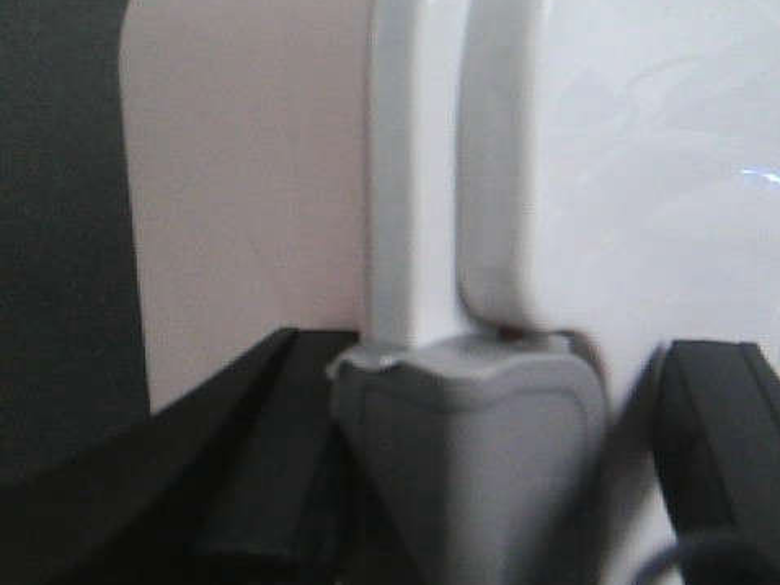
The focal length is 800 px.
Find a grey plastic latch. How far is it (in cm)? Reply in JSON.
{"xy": [477, 433], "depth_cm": 8.4}
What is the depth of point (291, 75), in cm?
10.1
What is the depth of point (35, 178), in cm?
32.3
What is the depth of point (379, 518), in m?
0.092
